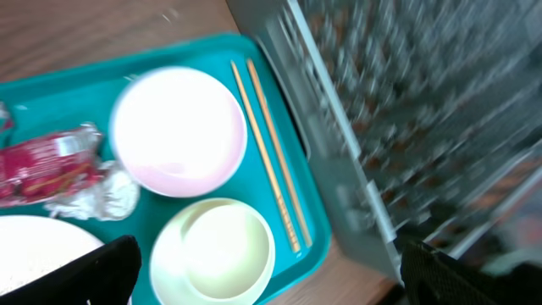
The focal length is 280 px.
Does hugging the left side of the frame give more or less clearance from the red wrapper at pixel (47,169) than hugging the right side?
Answer:
less
For a person standing where the camera is and facing the same way, which hand, right or left, is farther from the red wrapper?
Answer:
right
